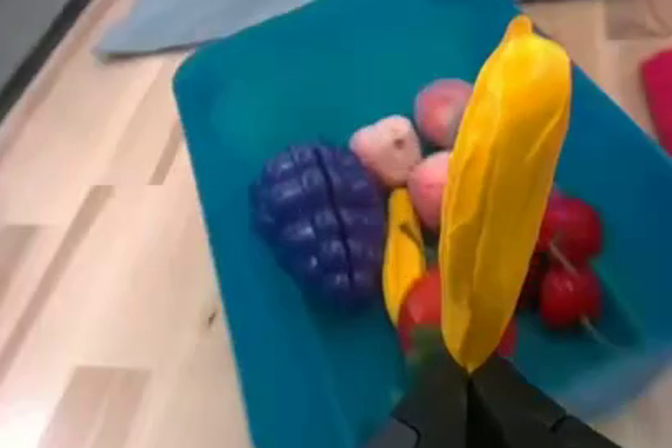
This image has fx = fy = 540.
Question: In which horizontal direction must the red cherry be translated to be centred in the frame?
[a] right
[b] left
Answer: b

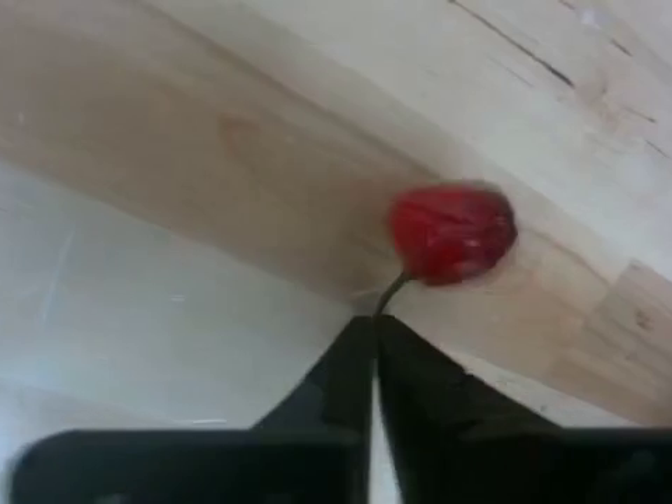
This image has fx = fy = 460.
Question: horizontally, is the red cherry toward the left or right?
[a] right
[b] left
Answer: a

